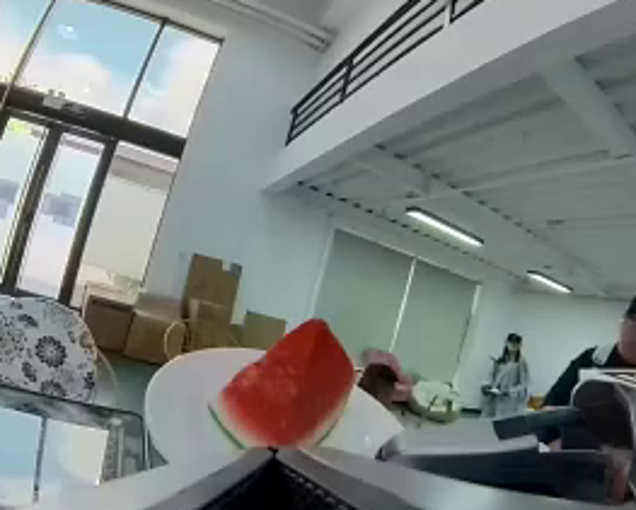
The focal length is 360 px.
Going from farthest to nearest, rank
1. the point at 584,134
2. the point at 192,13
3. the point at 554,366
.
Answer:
the point at 554,366 > the point at 192,13 > the point at 584,134

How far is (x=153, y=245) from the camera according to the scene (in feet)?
13.696

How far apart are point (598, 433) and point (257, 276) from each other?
14.924 feet

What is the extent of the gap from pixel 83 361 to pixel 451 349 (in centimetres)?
590.9

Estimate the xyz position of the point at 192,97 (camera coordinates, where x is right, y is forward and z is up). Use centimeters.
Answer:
(-162.4, 447.8, 211.4)

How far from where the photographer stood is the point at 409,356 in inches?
219.43

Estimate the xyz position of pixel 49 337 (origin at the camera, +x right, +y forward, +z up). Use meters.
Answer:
(-0.776, 0.879, -0.237)

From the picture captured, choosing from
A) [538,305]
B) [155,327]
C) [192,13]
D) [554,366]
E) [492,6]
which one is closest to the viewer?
[492,6]

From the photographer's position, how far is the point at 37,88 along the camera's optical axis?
356.5 cm

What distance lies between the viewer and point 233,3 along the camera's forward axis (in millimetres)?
4181

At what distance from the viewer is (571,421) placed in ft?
0.514

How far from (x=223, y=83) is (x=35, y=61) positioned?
97.52 inches

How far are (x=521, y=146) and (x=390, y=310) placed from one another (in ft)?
10.761

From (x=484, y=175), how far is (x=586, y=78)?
1.675 meters

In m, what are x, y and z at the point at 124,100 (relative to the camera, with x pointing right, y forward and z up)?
(-2.411, 4.089, 2.016)

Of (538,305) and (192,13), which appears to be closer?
(192,13)

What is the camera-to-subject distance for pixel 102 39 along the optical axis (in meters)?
3.917

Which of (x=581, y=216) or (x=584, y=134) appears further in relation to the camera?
(x=581, y=216)

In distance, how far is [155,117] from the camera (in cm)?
428.5

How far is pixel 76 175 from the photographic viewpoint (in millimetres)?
3876

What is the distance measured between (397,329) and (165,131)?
4.340m

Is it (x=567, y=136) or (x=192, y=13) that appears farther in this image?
(x=192, y=13)

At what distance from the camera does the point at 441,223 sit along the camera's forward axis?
13.055 ft
